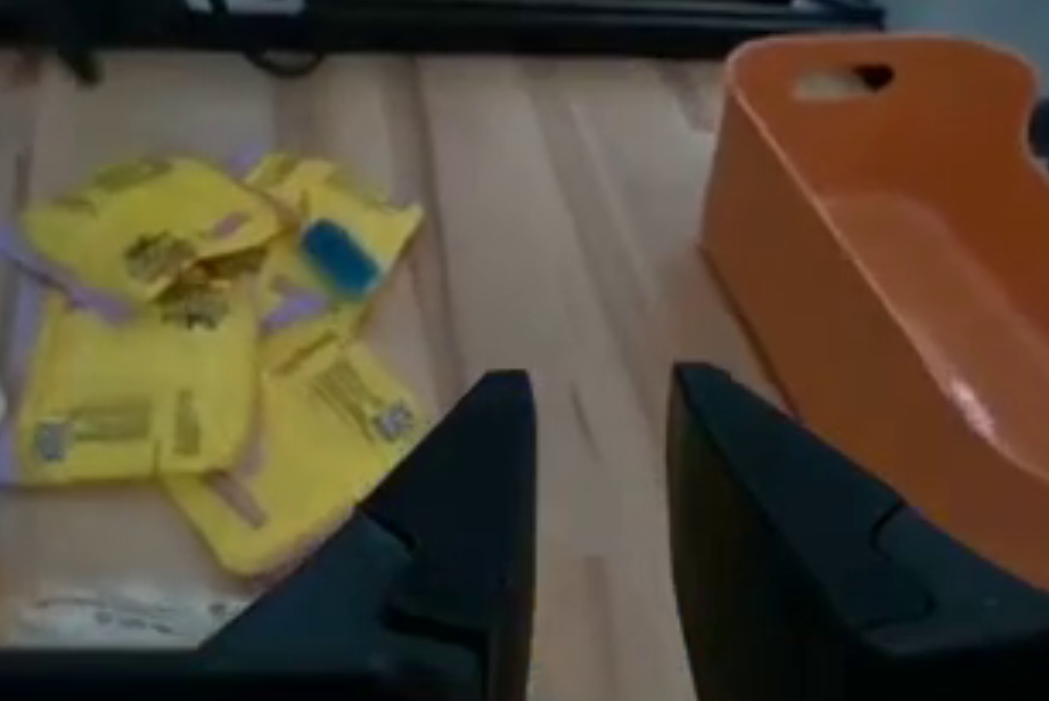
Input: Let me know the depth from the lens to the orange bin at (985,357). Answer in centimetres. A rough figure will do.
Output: 42 centimetres
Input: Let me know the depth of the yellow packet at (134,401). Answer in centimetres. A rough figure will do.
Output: 33 centimetres
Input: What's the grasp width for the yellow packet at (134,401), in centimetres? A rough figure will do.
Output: 7 centimetres
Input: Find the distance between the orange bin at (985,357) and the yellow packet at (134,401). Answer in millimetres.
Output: 309 millimetres
